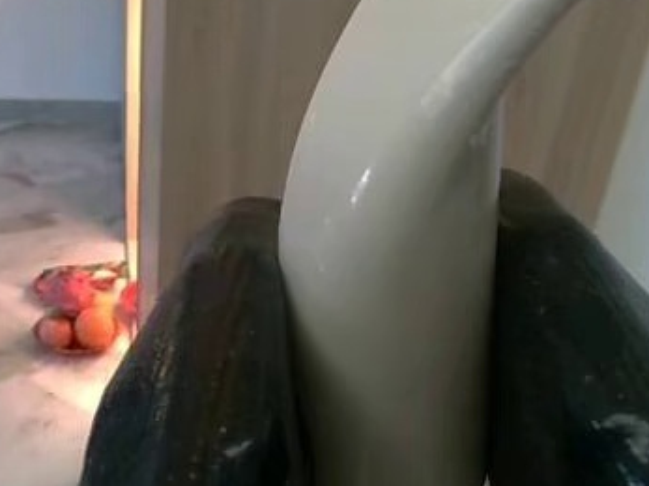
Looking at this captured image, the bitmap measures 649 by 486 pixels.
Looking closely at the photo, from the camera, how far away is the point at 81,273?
53.68 inches

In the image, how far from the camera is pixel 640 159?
75.7 centimetres

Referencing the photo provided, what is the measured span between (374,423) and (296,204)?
22 mm

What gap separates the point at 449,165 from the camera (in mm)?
63

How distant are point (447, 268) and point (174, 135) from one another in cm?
59.9

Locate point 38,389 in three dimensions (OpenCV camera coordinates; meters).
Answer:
(-0.480, 0.245, 1.252)

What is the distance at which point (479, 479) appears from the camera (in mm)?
78

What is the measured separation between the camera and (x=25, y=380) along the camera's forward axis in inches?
49.90

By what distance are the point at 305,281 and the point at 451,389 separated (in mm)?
17

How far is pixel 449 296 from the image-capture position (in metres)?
0.07

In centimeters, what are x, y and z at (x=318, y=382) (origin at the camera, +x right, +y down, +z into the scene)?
(-0.1, 1.3, 7.1)

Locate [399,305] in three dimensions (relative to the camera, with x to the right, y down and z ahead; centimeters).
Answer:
(0.6, 0.5, 6.6)

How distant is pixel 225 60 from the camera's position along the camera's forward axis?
2.032 ft

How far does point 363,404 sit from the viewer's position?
7.0cm

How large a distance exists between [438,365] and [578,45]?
0.69 m

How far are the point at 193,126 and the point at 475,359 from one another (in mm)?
592

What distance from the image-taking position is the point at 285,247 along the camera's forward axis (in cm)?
7.2

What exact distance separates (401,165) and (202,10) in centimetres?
57.5
